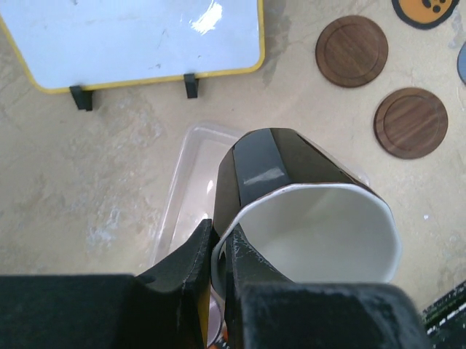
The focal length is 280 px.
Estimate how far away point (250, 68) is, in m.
0.348
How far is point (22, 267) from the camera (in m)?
0.413
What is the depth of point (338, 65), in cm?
36.0
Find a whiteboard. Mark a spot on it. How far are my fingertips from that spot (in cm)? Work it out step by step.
Where the fingertips would meet: pixel (220, 224), depth ≈ 14.8 cm
Whiteboard: pixel (91, 43), depth ≈ 33.2 cm
Ahead = object depth - fingertip depth = 33.2 - 14.8 = 18.4 cm
Right of the fingertips ≈ -16.4 cm
Down from the fingertips ≈ -18.3 cm
Total distance = √(ahead² + right² + down²) = √(18.4² + (-16.4)² + (-18.3)²) = 30.7 cm
